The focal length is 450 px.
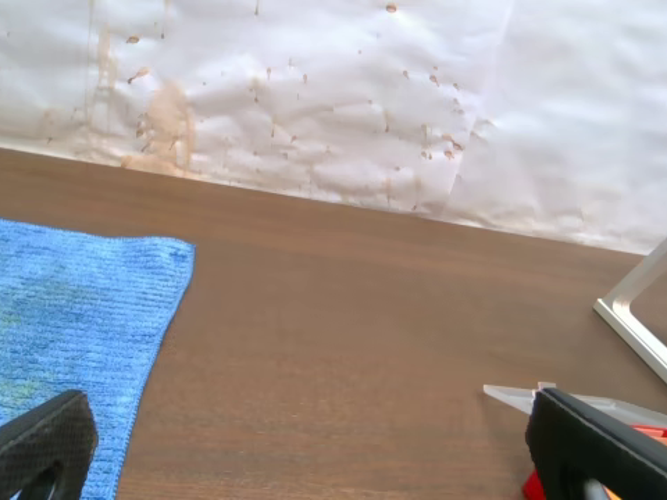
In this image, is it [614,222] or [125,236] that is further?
[614,222]

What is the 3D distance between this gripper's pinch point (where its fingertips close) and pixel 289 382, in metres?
0.240

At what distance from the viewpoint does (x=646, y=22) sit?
22.49 inches

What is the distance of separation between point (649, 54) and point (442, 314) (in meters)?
0.441

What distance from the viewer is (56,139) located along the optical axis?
55.4cm

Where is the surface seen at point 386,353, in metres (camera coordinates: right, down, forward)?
(0.044, 0.087, 0.382)

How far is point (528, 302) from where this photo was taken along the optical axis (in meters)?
0.516

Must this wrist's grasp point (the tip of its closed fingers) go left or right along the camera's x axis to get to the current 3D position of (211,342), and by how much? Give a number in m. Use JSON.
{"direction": "left", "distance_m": 0.087}

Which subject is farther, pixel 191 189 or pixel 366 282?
pixel 191 189

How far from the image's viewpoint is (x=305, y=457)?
0.910 ft

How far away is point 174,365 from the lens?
1.029 feet

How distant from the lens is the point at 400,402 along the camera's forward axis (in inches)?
13.30

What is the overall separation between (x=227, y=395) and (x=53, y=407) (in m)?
0.231

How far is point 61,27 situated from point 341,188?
390 millimetres

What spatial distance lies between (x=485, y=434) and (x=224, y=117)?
45.5 cm

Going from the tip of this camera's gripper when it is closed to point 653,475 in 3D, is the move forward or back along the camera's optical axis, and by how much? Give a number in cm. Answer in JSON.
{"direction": "back", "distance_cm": 3.0}

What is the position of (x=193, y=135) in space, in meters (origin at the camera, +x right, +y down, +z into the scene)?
(-0.181, -0.148, 0.572)

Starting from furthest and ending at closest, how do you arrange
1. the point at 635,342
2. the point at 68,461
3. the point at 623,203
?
1. the point at 623,203
2. the point at 635,342
3. the point at 68,461

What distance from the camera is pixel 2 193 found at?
1.484 ft

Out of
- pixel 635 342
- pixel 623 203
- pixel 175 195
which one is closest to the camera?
pixel 635 342

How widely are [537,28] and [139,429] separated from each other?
1.972 feet

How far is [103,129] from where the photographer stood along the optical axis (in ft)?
1.825

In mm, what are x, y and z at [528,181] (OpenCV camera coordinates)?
(273, -96, 654)

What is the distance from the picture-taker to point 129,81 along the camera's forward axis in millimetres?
534

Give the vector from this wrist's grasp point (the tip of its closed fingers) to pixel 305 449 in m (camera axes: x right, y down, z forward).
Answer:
(-0.011, 0.090, 0.186)

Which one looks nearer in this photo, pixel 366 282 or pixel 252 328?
pixel 252 328

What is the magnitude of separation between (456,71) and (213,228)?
35.7 cm
